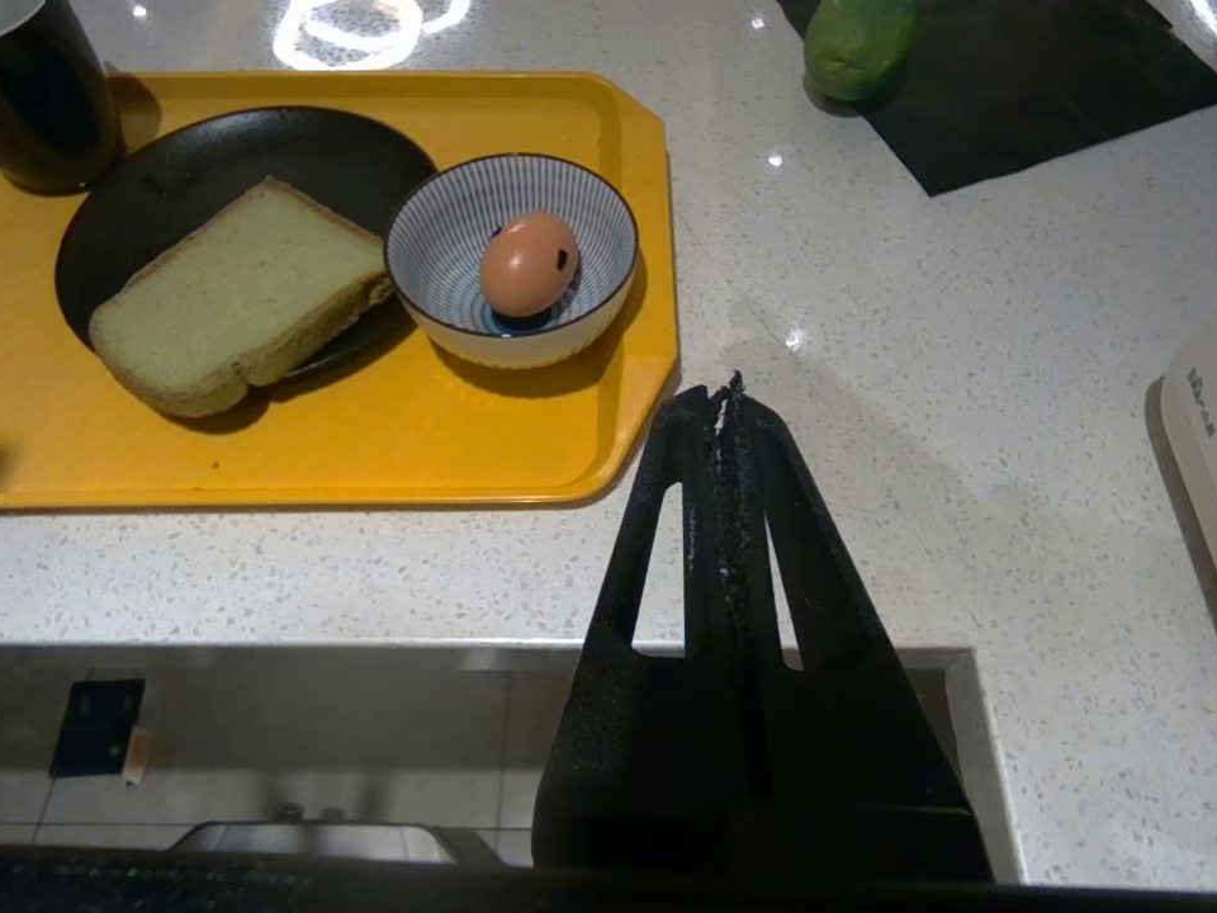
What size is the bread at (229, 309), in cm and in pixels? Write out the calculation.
Actual size ≈ 13.1 cm
Endpoints: (126, 387), (348, 221)
Size in the image = √((348 - 126)² + (387 - 221)²) = 277 px
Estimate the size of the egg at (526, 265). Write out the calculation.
Actual size ≈ 5.1 cm
Endpoints: (490, 302), (567, 225)
Size in the image = √((567 - 490)² + (302 - 225)²) = 109 px
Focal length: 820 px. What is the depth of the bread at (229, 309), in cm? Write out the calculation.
Distance from the camera = focal length · actual size / size in the image = 820 · 13.1 / 277 = 38.8 cm
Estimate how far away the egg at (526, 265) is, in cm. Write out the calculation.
Distance from the camera = focal length · actual size / size in the image = 820 · 5.1 / 109 = 38.4 cm
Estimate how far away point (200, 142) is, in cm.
46.1
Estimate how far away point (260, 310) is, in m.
0.388
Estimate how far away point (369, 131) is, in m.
0.463
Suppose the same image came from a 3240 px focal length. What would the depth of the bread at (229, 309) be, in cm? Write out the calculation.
Distance from the camera = focal length · actual size / size in the image = 3240 · 13.1 / 277 = 153.2 cm
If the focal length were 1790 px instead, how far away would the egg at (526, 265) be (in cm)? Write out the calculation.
Distance from the camera = focal length · actual size / size in the image = 1790 · 5.1 / 109 = 83.8 cm
